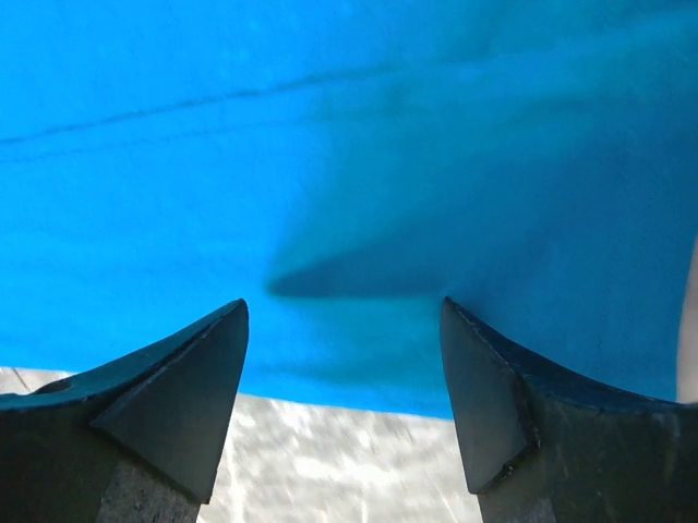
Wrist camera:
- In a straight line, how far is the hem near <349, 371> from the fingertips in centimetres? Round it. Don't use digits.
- four centimetres
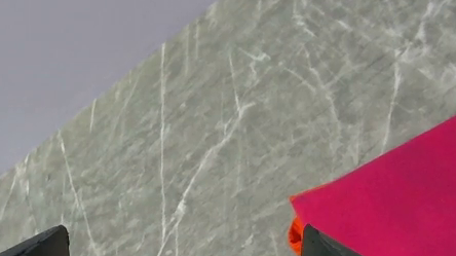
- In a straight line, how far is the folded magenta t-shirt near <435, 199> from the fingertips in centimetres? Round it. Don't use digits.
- twenty-one centimetres
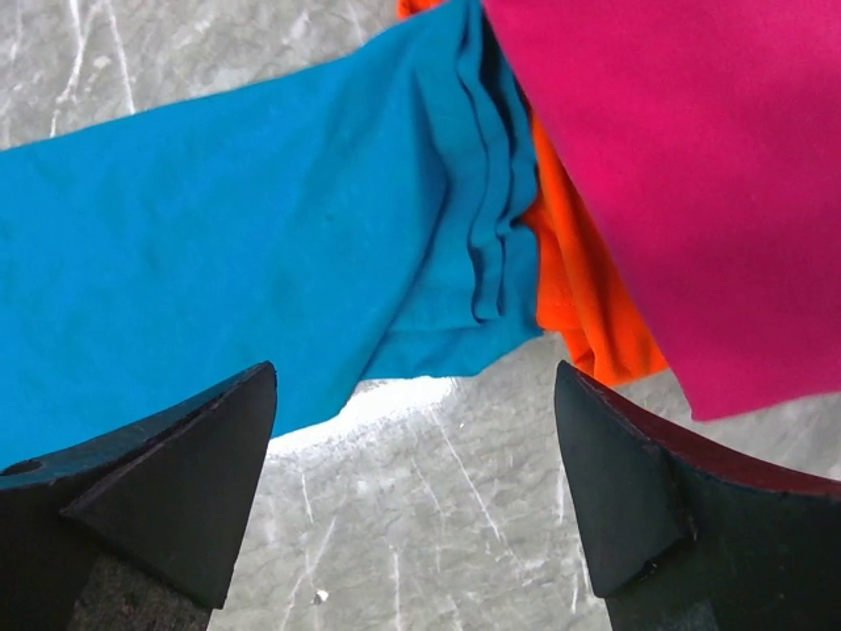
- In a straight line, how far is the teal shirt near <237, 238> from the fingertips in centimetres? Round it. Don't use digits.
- fifteen centimetres
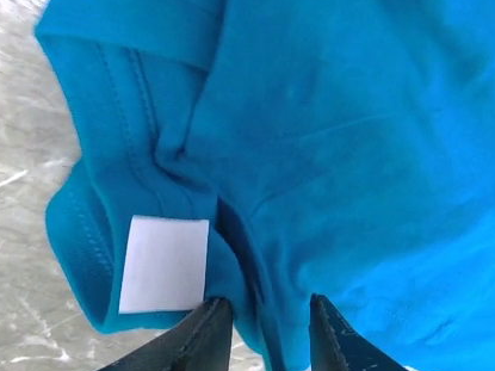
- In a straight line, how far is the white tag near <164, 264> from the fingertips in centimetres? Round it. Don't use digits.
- four centimetres
